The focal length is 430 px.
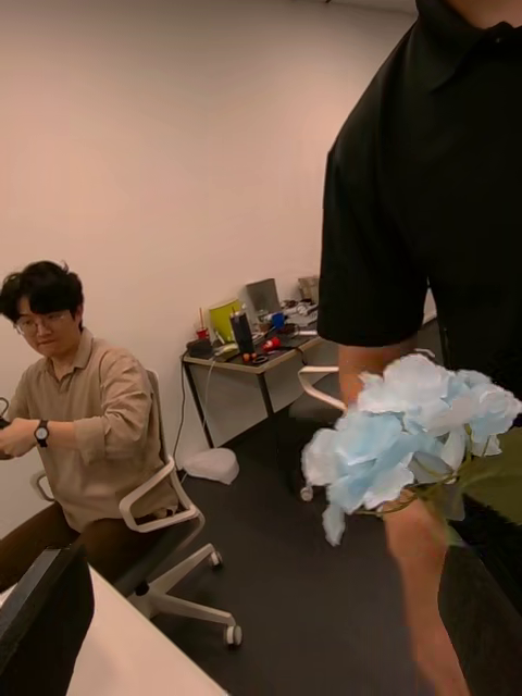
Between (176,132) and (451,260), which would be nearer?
(451,260)

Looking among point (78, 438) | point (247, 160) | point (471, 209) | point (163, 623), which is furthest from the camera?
point (247, 160)

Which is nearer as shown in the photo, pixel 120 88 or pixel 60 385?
pixel 60 385

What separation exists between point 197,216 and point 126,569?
199.1 cm

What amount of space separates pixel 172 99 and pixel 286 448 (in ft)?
6.835

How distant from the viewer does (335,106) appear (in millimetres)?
3179

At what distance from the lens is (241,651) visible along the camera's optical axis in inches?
55.84

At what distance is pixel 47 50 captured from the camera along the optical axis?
2.021 metres

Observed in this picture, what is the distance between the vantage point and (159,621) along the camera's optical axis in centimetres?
163.0

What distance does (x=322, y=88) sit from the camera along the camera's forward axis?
3.088m

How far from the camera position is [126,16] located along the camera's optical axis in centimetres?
222.5

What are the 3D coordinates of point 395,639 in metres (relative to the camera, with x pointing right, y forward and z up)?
(0.441, 1.335, -0.918)

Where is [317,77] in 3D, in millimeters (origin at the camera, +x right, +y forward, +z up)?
(442, 3049, 1958)

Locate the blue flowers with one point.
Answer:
[407, 442]

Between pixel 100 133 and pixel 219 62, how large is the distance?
928mm

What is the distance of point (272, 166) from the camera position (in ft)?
9.480

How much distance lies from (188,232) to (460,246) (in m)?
2.357

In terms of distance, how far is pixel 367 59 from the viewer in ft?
10.931
